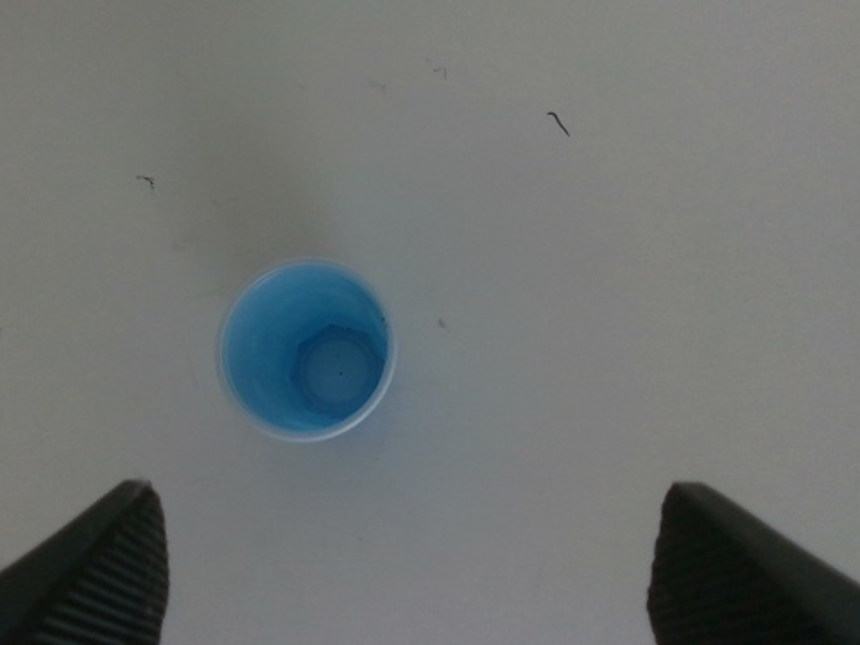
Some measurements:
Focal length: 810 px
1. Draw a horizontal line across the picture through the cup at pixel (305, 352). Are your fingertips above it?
No.
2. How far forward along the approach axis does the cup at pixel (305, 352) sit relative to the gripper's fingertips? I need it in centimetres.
26.1 centimetres.
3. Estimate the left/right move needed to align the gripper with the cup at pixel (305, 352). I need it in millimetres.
Left by 36 millimetres.
